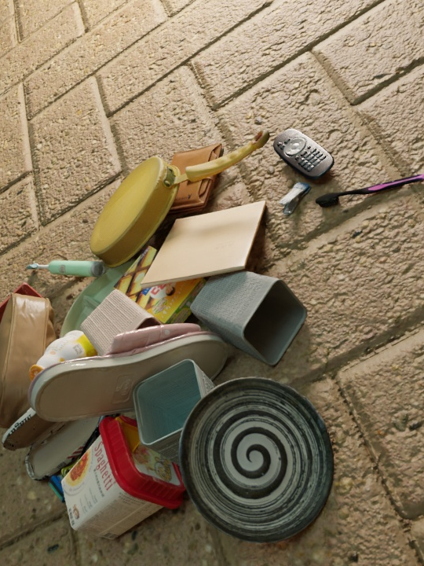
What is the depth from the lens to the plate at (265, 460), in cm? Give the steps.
Opposite edges: (255, 377), (255, 541)
Actual size parallel to the image plane ≈ 18.2 cm
Size in the image = 541 − 377 = 164 px
Focal length ≈ 720 px
Distance from the camera = focal length × actual size ÷ size in the image = 720 × 18.2 ÷ 164 = 79.9 cm
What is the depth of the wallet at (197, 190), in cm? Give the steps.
Opposite edges: (196, 149), (196, 212)
Actual size parallel to the image plane ≈ 10.6 cm
Size in the image = 212 − 149 = 63 px
Distance from the camera = focal length × actual size ÷ size in the image = 720 × 10.6 ÷ 63 = 121.1 cm
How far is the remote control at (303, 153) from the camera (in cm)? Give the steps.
Opposite edges: (277, 135), (326, 172)
Actual size parallel to the image plane ≈ 9.3 cm
Size in the image = √((326 − 277)² + (172 − 135)²) = 61 px
Distance from the camera = focal length × actual size ÷ size in the image = 720 × 9.3 ÷ 61 = 109.8 cm
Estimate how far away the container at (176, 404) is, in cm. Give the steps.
Opposite edges: (191, 359), (150, 449)
Actual size parallel to the image plane ≈ 12.0 cm
Size in the image = √((191 − 150)² + (449 − 359)²) = 99 px
Distance from the camera = focal length × actual size ÷ size in the image = 720 × 12.0 ÷ 99 = 87.3 cm
